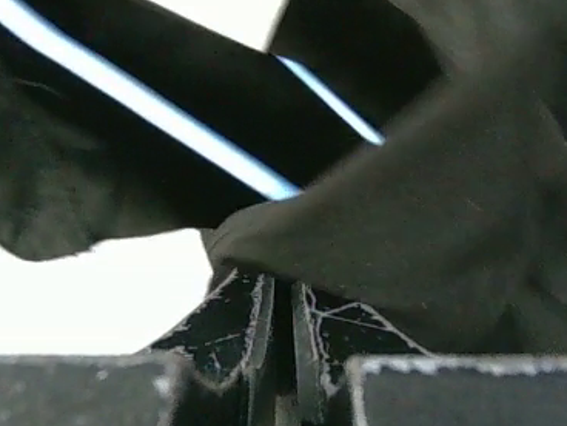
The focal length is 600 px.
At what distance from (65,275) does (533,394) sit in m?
0.551

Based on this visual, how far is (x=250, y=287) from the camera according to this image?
0.106m

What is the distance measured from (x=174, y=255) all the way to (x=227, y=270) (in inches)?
15.08

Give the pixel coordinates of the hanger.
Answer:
(93, 64)

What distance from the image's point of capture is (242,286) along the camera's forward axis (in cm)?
10.6

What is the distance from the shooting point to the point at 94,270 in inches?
20.72

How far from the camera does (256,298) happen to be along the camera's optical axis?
10.2cm

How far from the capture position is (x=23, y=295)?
1.852 ft

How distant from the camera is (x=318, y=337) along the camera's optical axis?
0.086 meters

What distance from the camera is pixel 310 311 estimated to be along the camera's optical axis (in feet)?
0.316

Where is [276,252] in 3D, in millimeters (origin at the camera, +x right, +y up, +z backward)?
(-1, -7, -108)

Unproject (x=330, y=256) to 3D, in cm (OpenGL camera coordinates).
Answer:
(0.9, -0.8, -11.2)

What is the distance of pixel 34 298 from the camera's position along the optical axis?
0.558 metres

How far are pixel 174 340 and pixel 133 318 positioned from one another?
444mm
